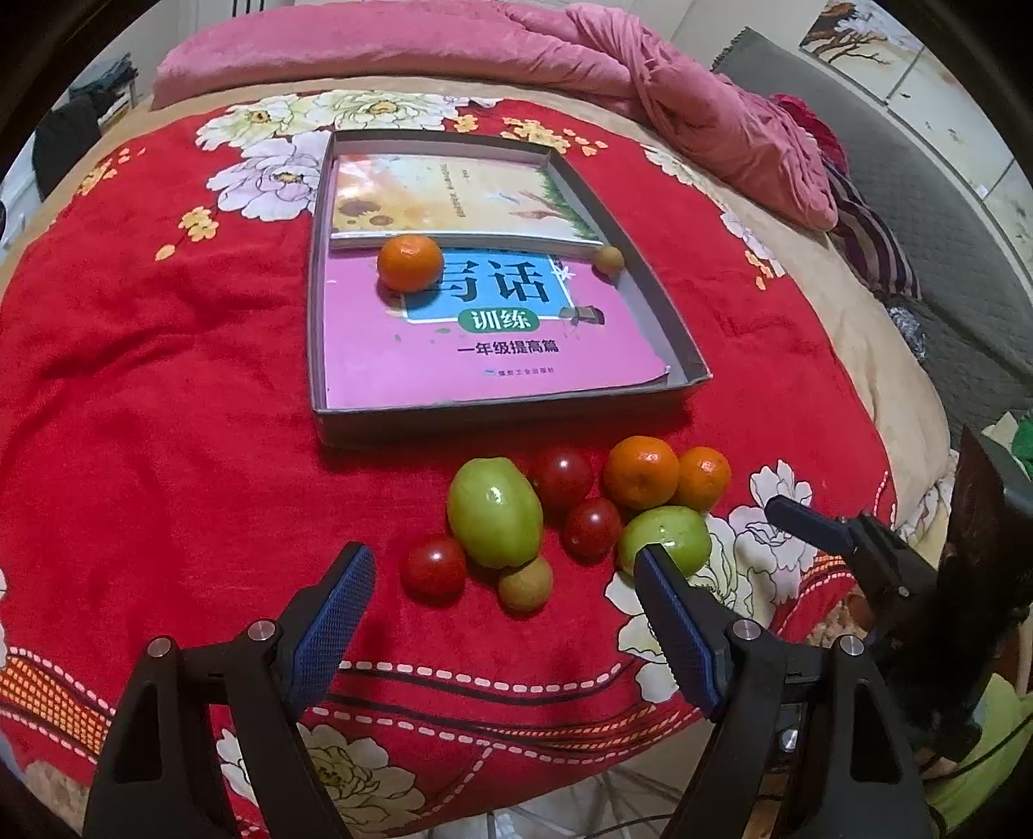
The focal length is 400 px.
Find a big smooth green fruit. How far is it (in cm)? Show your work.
Location: (492, 505)
Edges: (491, 458), (498, 568)
Size in the image = √((498 − 491)² + (568 − 458)²) = 110 px
Physical size ≈ 4.8 cm
Distance from the camera = focal length × physical size / size in the image = 400 × 4.8 / 110 = 17.5 cm
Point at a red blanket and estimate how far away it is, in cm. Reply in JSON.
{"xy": [170, 490], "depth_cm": 13.7}
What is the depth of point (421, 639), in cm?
15.6
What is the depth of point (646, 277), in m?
0.268
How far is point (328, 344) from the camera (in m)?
0.194
